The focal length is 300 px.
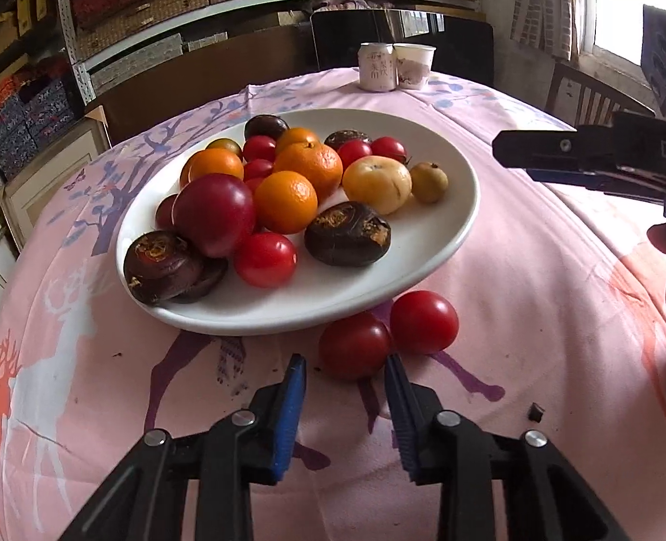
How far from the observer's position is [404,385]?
0.09 metres

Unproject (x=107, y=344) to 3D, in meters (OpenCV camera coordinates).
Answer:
(-0.150, 0.046, 0.150)

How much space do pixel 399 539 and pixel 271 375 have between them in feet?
0.31

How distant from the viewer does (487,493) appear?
4.2cm

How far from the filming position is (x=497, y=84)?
1.21 m

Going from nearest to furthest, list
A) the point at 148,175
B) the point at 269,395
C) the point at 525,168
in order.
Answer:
the point at 269,395 < the point at 525,168 < the point at 148,175

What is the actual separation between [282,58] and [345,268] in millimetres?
1166

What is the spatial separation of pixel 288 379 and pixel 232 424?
3.0cm

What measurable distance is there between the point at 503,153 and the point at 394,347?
0.11 metres

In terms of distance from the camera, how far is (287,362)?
0.443ft

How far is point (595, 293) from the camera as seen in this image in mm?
135

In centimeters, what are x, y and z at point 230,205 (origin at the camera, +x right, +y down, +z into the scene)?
(-4.6, -2.9, 12.5)

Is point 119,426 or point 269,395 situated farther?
point 119,426

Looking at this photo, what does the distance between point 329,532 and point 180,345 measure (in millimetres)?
122

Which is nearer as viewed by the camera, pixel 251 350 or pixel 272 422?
pixel 272 422

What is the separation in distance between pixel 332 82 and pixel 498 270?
0.51 m

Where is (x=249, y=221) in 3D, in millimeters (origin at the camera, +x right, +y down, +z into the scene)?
(-39, -23, 134)

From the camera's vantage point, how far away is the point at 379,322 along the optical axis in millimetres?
124

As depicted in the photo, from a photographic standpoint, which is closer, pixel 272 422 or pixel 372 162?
pixel 272 422

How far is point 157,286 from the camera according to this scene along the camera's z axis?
11.5cm

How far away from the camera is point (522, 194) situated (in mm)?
208

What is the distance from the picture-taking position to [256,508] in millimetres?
89

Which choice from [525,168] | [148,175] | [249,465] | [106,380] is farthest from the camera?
[148,175]
